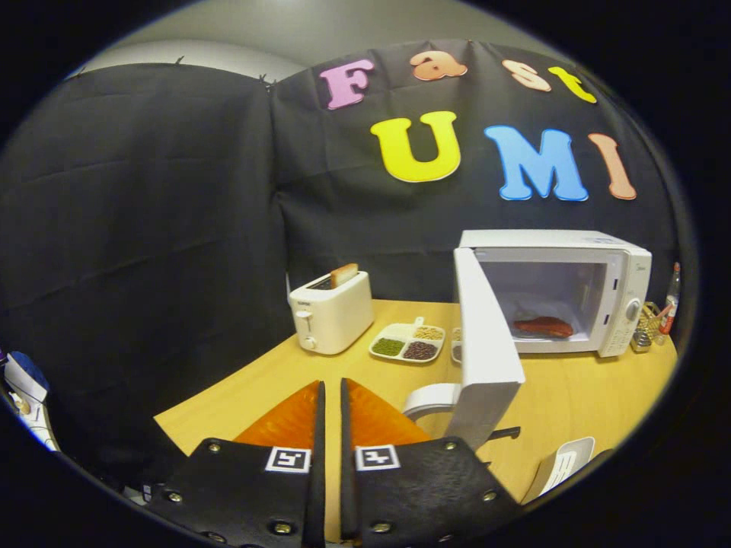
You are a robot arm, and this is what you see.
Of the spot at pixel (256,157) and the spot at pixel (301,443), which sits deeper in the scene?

spot at pixel (256,157)

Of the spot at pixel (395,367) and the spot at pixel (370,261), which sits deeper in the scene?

spot at pixel (370,261)

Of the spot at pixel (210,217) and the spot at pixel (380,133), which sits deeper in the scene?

spot at pixel (380,133)

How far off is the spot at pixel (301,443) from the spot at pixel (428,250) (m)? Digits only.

0.791

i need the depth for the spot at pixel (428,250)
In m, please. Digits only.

0.810

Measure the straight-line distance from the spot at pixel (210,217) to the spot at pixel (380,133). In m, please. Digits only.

0.676

